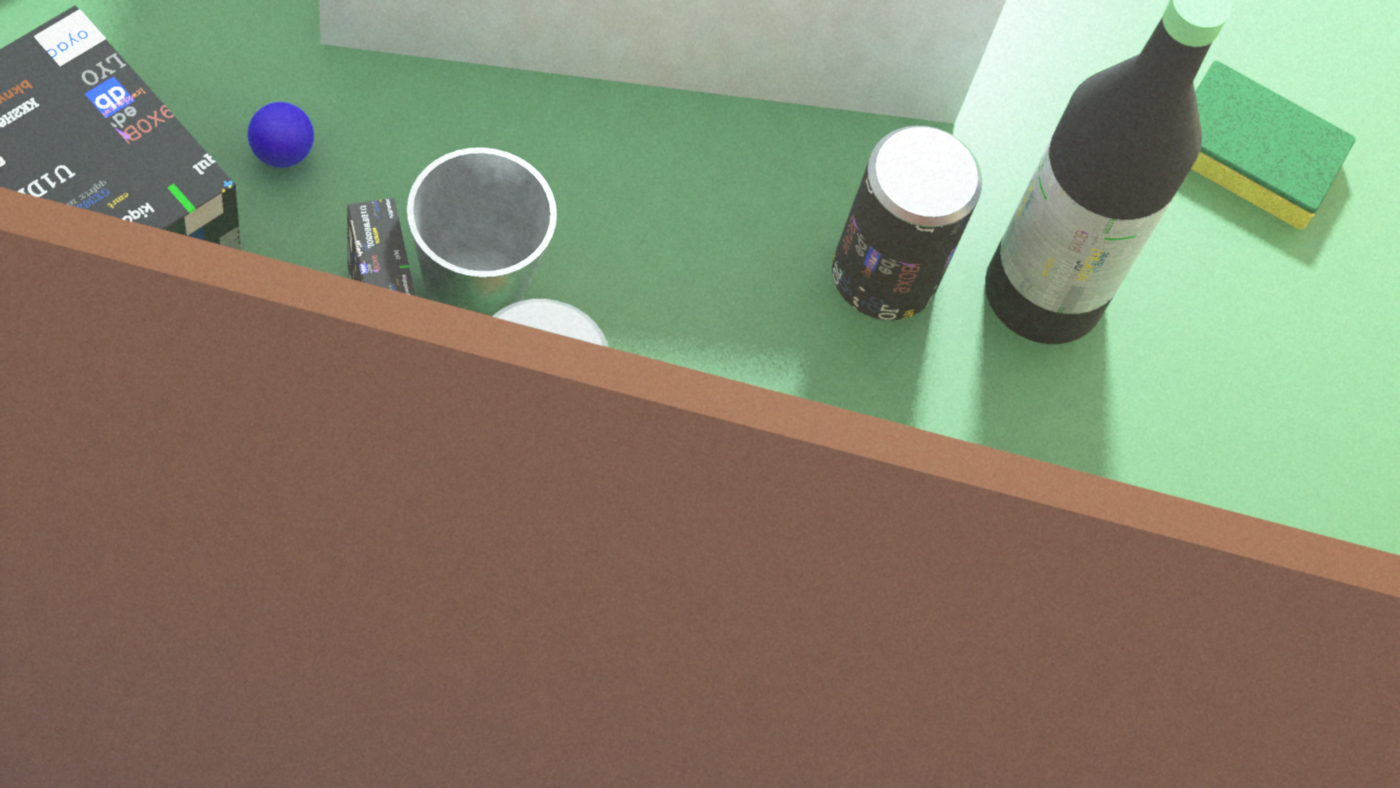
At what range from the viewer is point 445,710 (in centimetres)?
144.4

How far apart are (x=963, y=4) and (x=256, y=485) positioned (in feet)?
1.65

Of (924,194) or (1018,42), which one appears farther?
(1018,42)

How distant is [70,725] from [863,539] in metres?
0.78

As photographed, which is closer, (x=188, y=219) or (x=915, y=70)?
(x=188, y=219)

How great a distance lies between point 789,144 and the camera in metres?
1.47

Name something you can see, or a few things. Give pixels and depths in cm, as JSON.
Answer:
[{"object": "cup", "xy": [480, 228], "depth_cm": 139.0}, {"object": "ball", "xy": [280, 134], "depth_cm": 138.1}]

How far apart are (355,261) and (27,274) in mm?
306

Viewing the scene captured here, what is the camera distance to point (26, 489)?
1.27m

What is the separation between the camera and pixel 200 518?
1.26m

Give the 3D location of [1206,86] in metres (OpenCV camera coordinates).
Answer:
(0.322, -0.195, 1.496)

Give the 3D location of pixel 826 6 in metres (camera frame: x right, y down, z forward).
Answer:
(0.075, -0.228, 1.389)

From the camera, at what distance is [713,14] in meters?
1.40

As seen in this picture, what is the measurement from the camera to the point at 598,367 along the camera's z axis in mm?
1022

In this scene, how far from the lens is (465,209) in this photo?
137.3cm

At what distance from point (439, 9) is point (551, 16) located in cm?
6.7

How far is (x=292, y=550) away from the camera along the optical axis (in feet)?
4.16

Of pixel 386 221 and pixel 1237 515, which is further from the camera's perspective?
pixel 386 221
